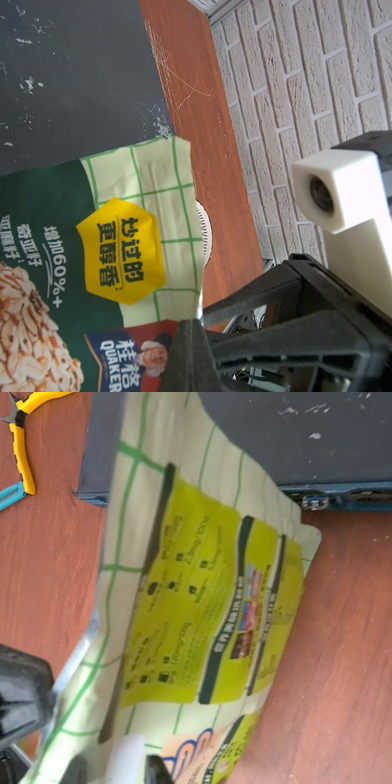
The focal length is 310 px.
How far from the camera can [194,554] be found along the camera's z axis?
11.6 centimetres

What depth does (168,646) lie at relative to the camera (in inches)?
4.76

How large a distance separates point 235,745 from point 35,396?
19.03 inches

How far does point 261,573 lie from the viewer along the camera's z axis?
164 mm

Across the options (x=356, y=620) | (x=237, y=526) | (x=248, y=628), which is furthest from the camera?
(x=356, y=620)

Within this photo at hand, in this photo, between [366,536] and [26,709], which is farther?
[366,536]

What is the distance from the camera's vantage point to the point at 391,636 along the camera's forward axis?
0.762 ft

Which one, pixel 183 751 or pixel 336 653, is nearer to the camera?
pixel 183 751

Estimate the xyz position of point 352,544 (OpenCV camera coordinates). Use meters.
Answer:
(0.100, -0.027, 0.245)

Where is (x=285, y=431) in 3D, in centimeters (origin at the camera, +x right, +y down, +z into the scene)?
(5.4, -9.5, 22.9)

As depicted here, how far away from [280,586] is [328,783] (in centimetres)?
13.9

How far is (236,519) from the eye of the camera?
13.6 centimetres

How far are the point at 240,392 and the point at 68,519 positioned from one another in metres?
0.246

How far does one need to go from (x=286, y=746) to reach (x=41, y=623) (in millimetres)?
320

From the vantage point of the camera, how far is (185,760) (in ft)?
0.488

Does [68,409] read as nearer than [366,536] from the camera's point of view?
No

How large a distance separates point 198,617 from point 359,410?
0.160 metres

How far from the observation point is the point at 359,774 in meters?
0.232

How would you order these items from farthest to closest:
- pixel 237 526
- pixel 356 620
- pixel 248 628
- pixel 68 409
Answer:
1. pixel 68 409
2. pixel 356 620
3. pixel 248 628
4. pixel 237 526

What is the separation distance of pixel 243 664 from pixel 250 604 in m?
0.029

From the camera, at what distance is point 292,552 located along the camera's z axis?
205 mm

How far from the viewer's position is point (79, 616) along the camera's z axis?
1.189ft

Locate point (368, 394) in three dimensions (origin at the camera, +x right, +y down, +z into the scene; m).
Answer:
(0.093, -0.101, 0.210)
